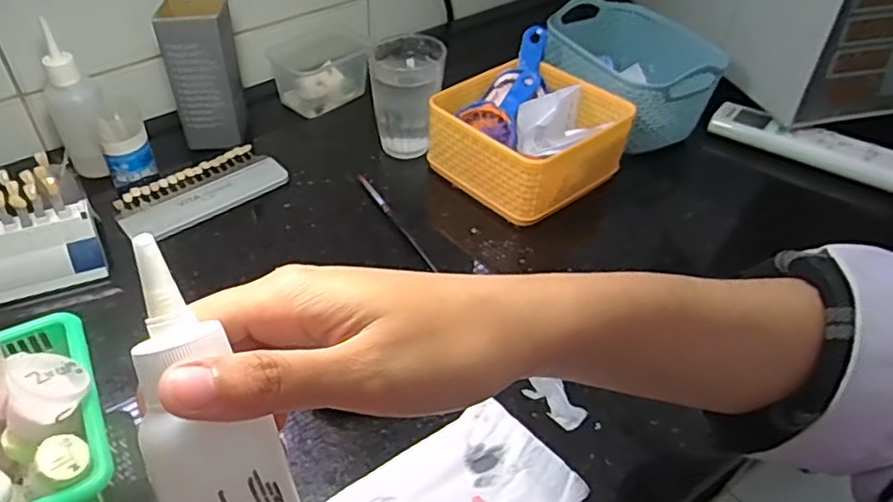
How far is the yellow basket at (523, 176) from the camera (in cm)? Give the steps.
Opposite edges: (429, 119), (635, 119)
Real size ≈ 18.2 cm
Size in pixels = 635 - 429 = 206 px
Focal length ≈ 630 px
Depth = focal length * real size / size in pixels = 630 * 18.2 / 206 = 55.7 cm
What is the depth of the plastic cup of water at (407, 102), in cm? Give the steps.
Opposite edges: (412, 33), (394, 158)
Real size ≈ 11.7 cm
Size in pixels = sqrt((412 - 394)^2 + (158 - 33)^2) = 126 px
Depth = focal length * real size / size in pixels = 630 * 11.7 / 126 = 58.5 cm
